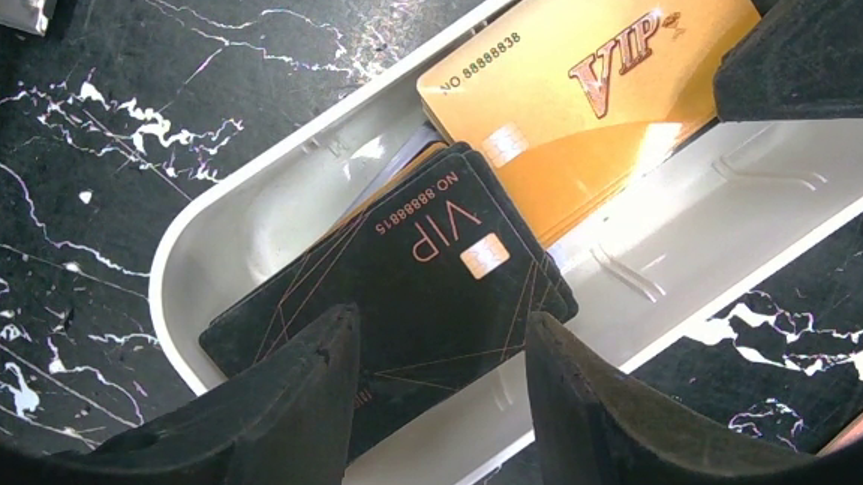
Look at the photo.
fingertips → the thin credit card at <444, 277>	2.4 centimetres
